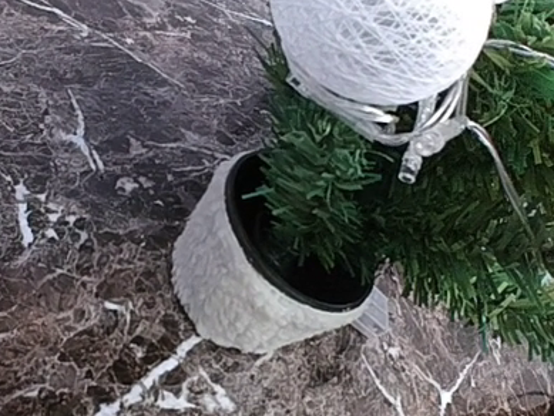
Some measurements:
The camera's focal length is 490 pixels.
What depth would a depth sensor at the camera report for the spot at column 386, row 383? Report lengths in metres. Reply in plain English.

Maybe 0.323 m.

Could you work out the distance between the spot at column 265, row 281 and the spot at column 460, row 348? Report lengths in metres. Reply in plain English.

Roughly 0.288 m.

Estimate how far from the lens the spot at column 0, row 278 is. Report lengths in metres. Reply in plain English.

Close to 0.196 m.

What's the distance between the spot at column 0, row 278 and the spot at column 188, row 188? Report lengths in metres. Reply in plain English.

Straight line: 0.142 m.

